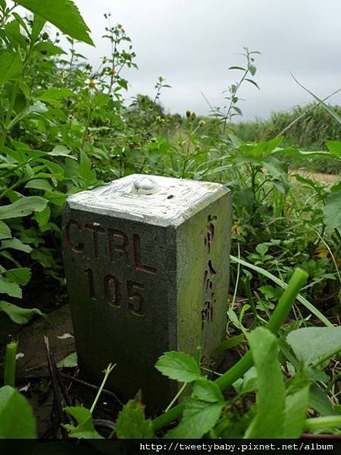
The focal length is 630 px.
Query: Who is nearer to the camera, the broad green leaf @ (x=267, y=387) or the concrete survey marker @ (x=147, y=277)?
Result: Should be the broad green leaf.
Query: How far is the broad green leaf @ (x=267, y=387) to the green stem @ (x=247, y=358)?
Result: It comes to 5.7 centimetres.
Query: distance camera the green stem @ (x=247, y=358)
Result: Roughly 46.9 centimetres.
